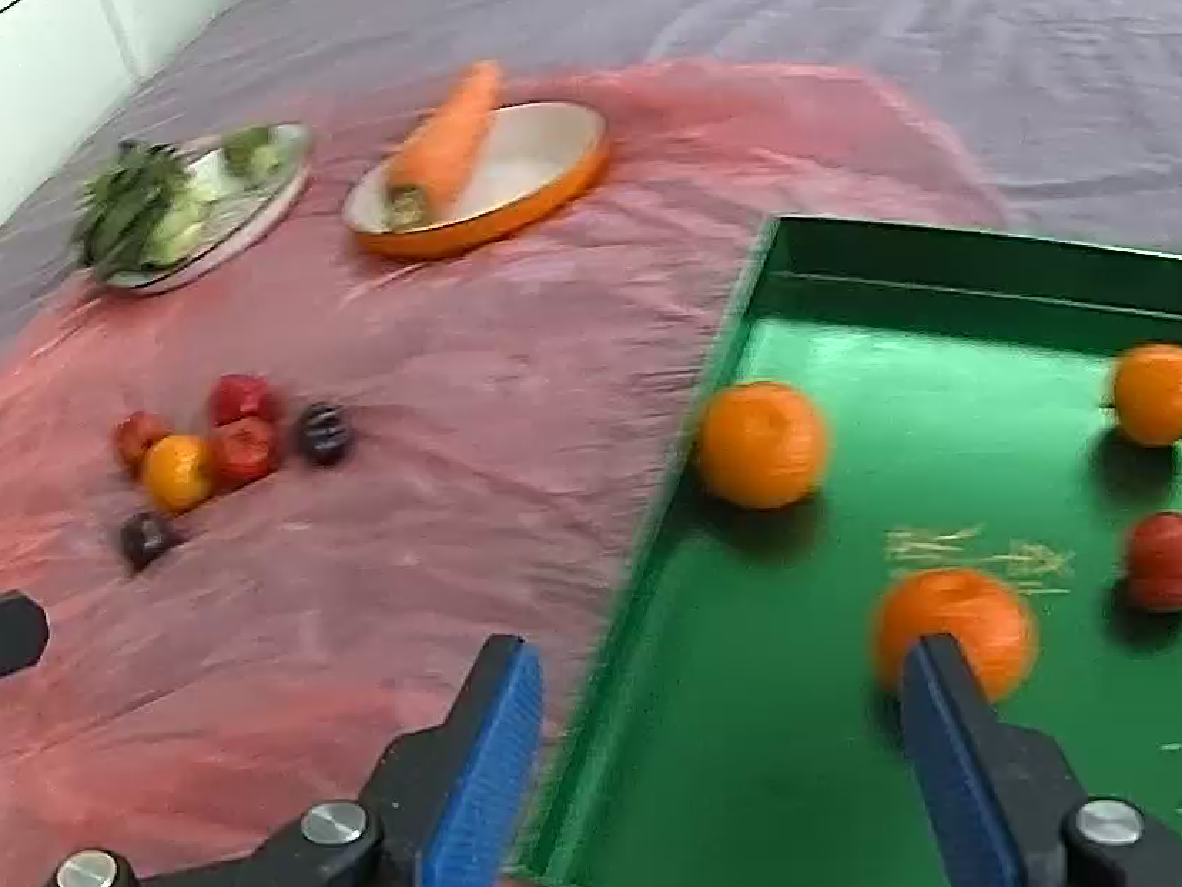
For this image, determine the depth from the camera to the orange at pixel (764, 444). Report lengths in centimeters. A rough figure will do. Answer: 29 cm
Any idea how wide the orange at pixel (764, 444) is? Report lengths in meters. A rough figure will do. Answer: 0.05 m
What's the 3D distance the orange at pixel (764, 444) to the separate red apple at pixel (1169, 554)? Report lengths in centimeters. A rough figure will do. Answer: 14 cm
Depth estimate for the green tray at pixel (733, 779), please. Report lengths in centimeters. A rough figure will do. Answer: 25 cm
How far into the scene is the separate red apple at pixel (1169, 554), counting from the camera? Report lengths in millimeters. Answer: 251 mm
